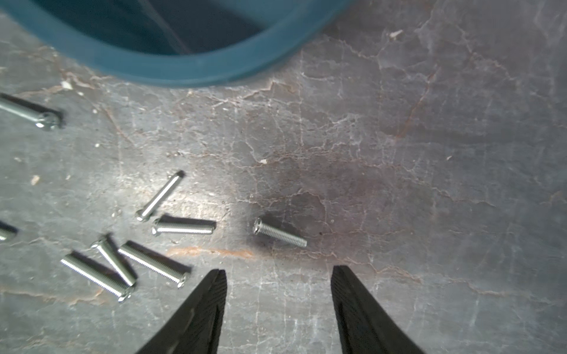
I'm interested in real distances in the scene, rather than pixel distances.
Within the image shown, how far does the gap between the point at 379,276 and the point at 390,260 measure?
0.043 ft

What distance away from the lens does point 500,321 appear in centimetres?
14.4

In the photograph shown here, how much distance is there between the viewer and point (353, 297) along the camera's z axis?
0.08 meters

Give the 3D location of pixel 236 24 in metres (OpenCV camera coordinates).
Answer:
(-0.022, -0.070, 0.101)

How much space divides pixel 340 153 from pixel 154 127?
0.354 ft

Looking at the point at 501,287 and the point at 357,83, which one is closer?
the point at 357,83

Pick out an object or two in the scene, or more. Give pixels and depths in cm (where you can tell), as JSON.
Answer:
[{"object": "dark teal plastic storage box", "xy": [190, 73]}, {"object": "dark grey desktop", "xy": [430, 138], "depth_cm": 11.8}]

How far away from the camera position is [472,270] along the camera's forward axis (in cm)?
13.5

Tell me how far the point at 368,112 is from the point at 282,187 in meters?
0.06

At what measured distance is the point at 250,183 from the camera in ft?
0.39

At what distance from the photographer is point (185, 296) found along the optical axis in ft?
0.43

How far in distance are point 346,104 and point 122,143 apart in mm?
129

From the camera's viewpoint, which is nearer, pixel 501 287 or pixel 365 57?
pixel 365 57

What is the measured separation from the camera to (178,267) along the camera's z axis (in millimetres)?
127

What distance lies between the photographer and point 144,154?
0.11 meters

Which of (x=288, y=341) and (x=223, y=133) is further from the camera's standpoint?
(x=288, y=341)

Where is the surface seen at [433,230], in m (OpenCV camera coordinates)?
(0.100, 0.036, 0.129)

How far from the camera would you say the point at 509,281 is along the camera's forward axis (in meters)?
0.14
